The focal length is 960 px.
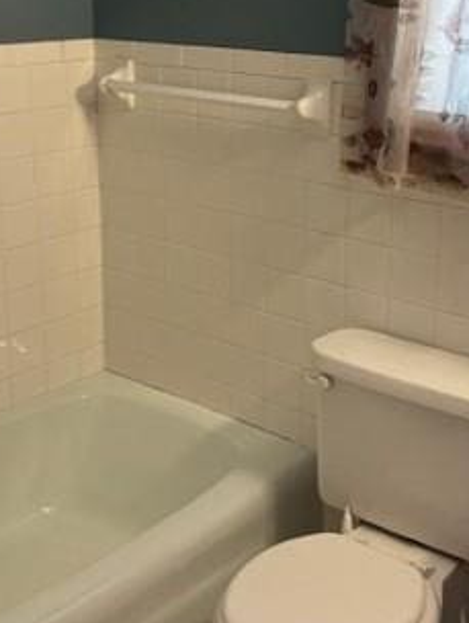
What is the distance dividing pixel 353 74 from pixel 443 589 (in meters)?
1.06

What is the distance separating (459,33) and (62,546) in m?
1.60

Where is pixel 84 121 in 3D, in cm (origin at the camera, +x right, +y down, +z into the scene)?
(-40, -51, 258)

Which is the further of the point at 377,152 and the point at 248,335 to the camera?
the point at 248,335

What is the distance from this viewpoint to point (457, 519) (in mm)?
1954

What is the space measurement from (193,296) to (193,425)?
0.34 meters

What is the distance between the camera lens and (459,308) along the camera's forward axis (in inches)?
80.2

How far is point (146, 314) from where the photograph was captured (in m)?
2.67

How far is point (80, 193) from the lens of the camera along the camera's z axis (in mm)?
2629

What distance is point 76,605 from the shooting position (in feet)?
6.09

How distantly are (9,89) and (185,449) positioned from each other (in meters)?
1.03

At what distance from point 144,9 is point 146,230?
0.58 m

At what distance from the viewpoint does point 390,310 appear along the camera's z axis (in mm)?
2153

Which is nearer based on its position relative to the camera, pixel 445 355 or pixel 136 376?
pixel 445 355

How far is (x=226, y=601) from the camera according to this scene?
1.80 m

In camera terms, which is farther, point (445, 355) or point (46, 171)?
point (46, 171)

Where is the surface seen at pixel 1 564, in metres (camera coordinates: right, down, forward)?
(-0.57, 0.61, 2.45)

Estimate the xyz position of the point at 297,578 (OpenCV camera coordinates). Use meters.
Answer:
(0.12, 0.49, 1.84)

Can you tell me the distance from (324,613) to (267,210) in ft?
3.13

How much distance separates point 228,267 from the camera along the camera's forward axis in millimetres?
2434

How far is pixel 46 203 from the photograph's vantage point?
2.55 meters
